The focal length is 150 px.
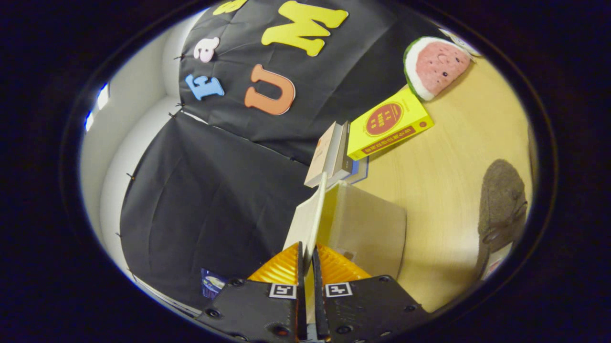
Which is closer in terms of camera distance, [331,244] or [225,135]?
[331,244]

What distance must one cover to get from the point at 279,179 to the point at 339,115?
0.612 meters

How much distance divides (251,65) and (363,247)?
0.944 meters

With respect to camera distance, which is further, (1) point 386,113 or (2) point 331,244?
(1) point 386,113

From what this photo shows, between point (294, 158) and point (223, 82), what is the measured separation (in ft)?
2.717

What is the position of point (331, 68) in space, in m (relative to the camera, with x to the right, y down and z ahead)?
(0.096, -0.538, 0.520)

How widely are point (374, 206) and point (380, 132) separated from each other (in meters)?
0.261

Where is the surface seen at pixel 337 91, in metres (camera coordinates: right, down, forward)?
(0.129, -0.452, 0.622)

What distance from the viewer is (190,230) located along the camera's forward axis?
0.710 meters

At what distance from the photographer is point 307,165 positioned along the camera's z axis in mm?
1142

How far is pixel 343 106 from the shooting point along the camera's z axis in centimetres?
68.7

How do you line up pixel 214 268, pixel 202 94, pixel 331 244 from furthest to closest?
pixel 202 94
pixel 214 268
pixel 331 244

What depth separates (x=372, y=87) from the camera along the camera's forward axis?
54.5 centimetres

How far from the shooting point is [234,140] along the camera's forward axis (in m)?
1.012

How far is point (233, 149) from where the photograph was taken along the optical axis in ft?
3.253

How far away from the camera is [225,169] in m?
0.933

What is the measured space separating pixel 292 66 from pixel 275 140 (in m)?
0.600

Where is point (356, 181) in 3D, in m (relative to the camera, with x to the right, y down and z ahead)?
(0.155, 0.029, 0.499)

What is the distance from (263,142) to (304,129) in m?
0.372

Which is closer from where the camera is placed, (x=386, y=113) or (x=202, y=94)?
(x=386, y=113)

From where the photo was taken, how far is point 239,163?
0.978 m

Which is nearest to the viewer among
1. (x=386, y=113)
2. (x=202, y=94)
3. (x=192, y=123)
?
(x=386, y=113)

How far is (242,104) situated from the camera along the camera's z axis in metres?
0.818
